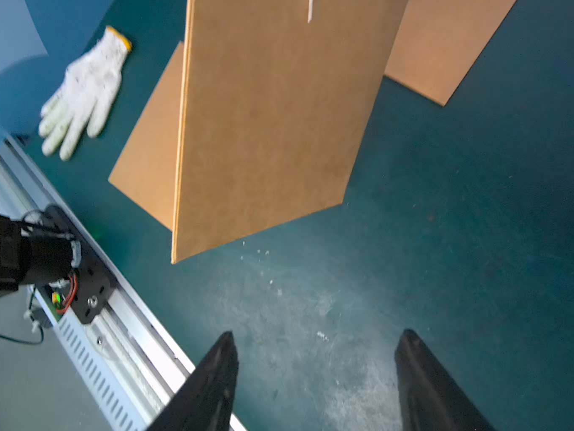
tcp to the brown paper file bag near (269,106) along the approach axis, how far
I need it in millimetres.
Looking down the gripper's axis, the fingertips are behind the brown paper file bag near (269,106) by 108 millimetres.

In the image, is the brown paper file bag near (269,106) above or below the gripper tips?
The brown paper file bag near (269,106) appears above the gripper tips in the image.

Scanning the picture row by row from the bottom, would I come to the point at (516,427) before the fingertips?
Yes.

